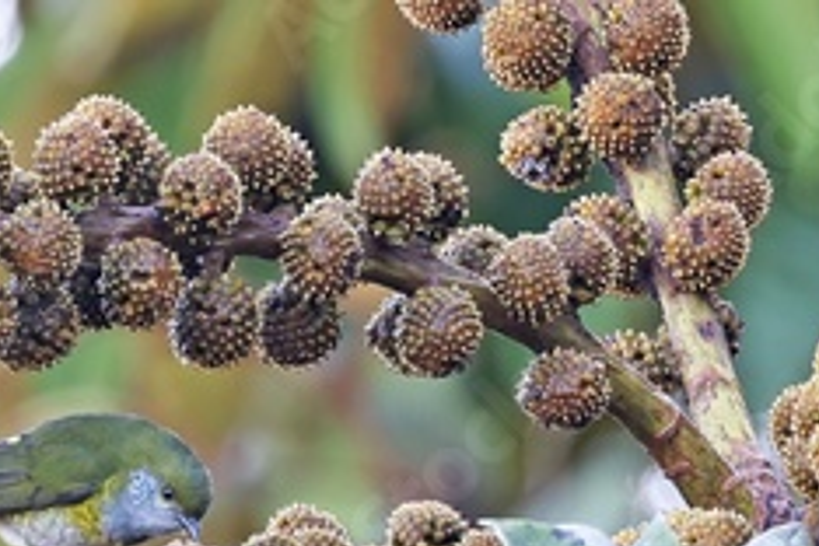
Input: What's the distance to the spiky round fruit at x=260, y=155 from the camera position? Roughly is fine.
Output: That's 5ft.
